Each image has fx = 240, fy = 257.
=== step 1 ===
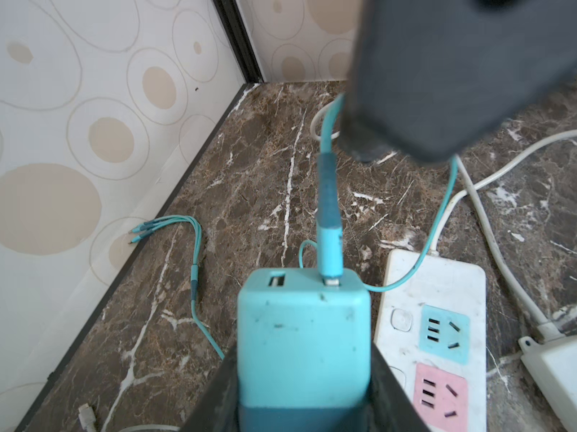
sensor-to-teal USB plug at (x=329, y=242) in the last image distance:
7.2 cm
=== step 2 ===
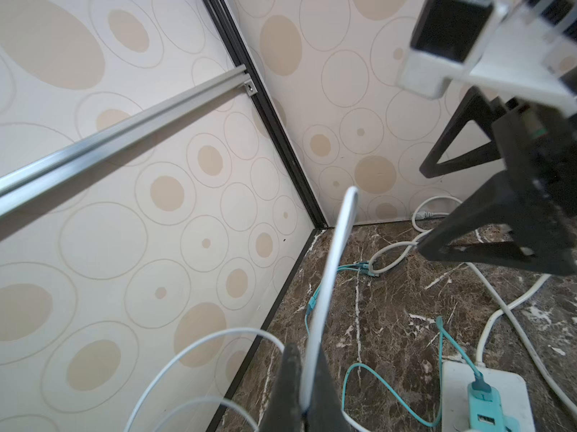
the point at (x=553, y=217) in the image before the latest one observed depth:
22.5 cm
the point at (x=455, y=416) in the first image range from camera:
15.8 cm
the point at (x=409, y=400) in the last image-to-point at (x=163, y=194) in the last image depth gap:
12.4 cm
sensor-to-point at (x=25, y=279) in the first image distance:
30.1 cm
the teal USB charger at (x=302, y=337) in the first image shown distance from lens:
6.9 cm
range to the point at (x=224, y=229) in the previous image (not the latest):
34.1 cm
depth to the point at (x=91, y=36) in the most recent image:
37.1 cm
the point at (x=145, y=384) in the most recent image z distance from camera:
38.8 cm
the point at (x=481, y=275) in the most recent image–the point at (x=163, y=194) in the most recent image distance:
53.1 cm
